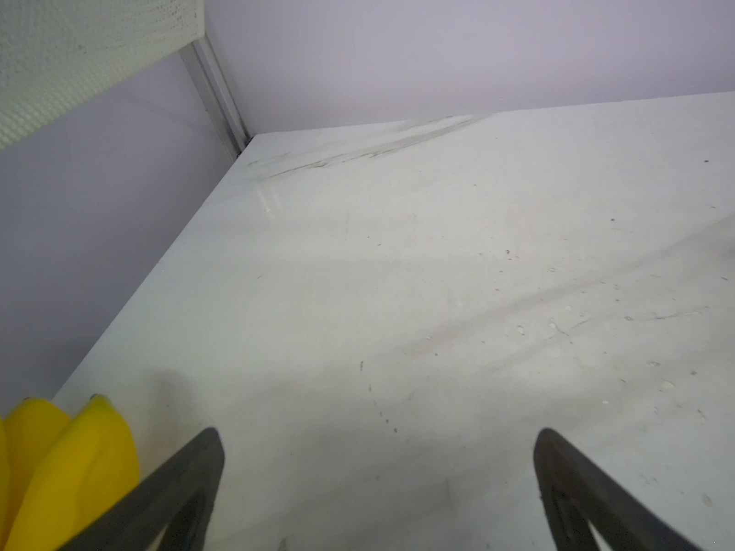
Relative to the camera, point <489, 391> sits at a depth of 163 millimeters.
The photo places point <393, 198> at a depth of 287 millimeters.
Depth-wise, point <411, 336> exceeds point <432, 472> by 48 millimeters.
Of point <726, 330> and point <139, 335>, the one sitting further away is point <139, 335>.
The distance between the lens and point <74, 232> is 256 millimeters.
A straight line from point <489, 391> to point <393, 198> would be 180 millimeters long.
